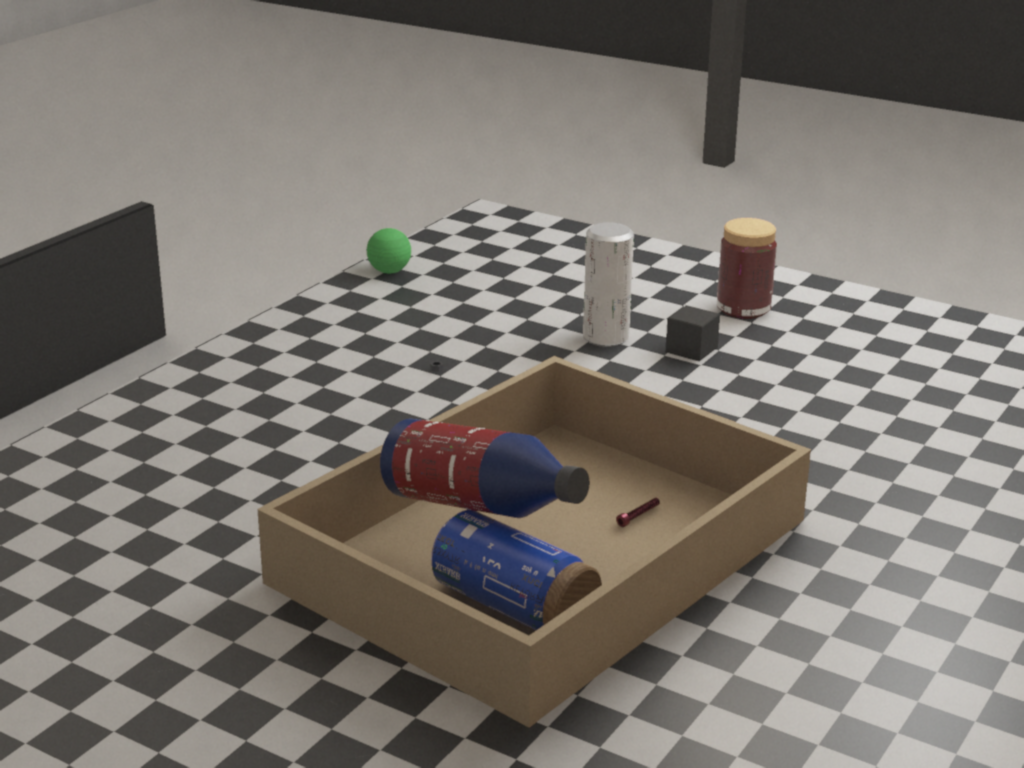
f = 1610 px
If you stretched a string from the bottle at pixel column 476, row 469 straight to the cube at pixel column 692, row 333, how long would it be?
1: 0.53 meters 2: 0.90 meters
1
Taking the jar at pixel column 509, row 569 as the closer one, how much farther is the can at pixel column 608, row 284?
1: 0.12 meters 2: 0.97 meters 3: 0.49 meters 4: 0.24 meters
3
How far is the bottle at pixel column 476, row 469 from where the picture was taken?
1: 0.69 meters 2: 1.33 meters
2
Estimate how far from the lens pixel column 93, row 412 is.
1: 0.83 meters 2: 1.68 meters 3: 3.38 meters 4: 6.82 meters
2
